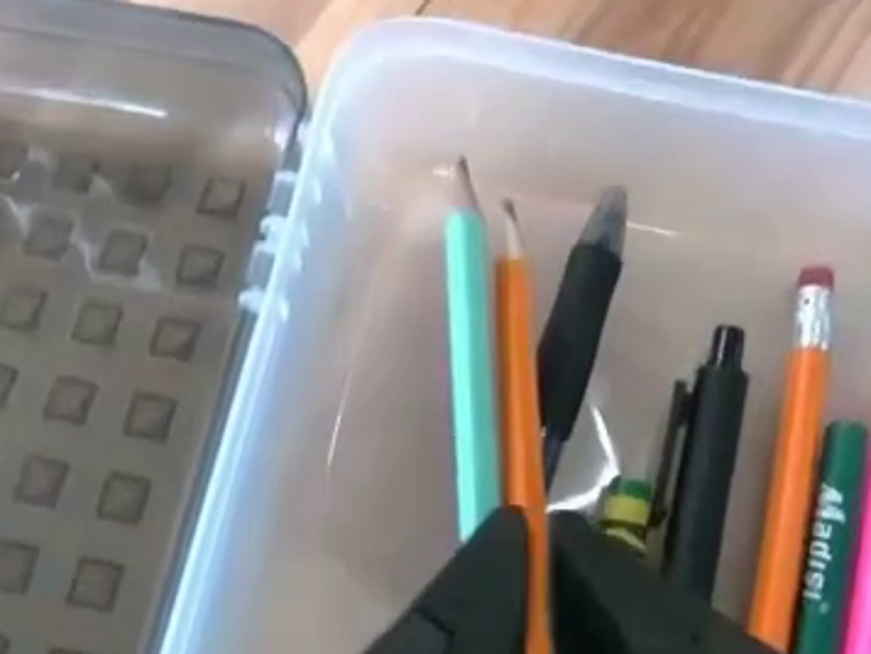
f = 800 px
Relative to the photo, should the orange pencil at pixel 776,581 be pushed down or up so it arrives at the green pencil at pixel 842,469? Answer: Up.
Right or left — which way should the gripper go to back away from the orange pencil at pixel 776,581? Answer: Left.
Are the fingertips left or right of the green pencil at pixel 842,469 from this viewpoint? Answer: Left.
